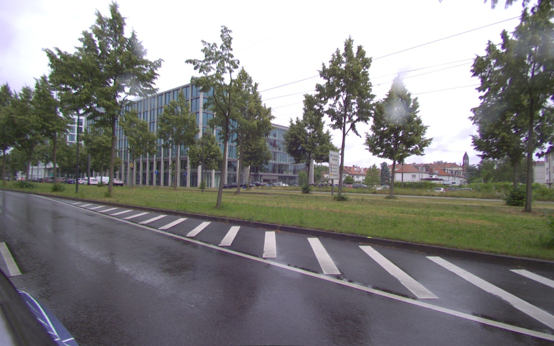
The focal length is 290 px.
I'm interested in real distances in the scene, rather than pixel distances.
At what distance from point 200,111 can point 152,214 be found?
5982 centimetres

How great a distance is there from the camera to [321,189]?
45166 mm

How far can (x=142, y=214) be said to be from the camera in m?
11.0

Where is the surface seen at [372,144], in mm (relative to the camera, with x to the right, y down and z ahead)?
(10442, -2760, 29981)

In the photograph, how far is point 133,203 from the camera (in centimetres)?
1349

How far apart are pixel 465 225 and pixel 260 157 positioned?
112 feet

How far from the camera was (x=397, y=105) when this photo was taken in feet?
61.1

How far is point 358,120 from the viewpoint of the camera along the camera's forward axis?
1981 centimetres

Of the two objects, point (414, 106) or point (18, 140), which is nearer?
point (414, 106)

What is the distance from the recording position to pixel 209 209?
11138 mm

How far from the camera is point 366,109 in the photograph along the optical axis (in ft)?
66.6

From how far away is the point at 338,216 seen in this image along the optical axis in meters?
9.80

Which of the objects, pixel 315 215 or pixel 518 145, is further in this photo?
pixel 518 145

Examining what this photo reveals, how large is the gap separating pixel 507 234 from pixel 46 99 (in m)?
28.3

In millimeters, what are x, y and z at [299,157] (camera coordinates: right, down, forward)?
(3278, -1687, 35408)

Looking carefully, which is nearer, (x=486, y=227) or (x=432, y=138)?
(x=486, y=227)

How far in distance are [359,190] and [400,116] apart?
612 inches

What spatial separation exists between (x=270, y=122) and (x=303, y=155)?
12.9 m

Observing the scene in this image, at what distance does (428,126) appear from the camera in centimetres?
2854

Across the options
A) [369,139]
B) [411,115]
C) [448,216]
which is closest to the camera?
[448,216]

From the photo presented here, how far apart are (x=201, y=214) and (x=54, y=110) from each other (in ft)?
69.7

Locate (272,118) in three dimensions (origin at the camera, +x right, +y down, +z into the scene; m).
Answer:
(-0.01, -4.81, 26.40)

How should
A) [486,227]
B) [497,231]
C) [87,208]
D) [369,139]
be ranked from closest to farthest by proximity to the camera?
[497,231] < [486,227] < [87,208] < [369,139]
